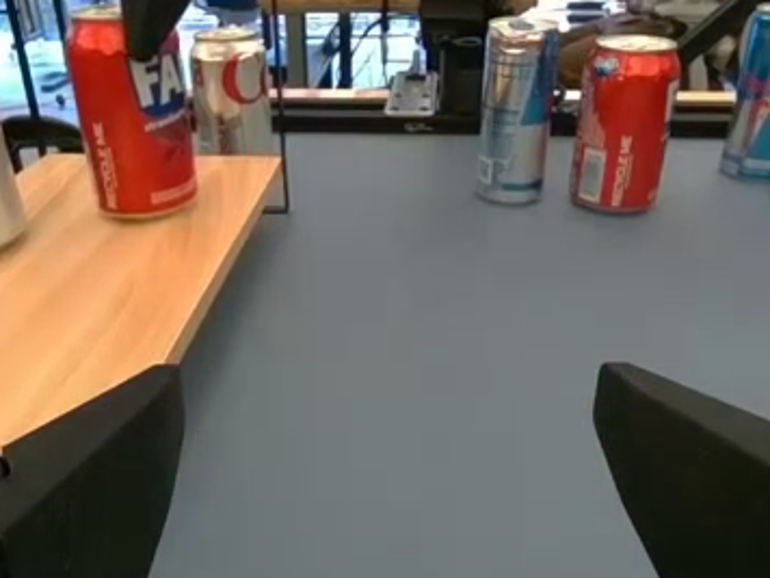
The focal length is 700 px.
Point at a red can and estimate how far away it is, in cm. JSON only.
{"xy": [632, 74], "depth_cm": 47.9}
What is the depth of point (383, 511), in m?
0.282
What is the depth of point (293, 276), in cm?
46.2
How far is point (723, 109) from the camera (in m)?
0.717
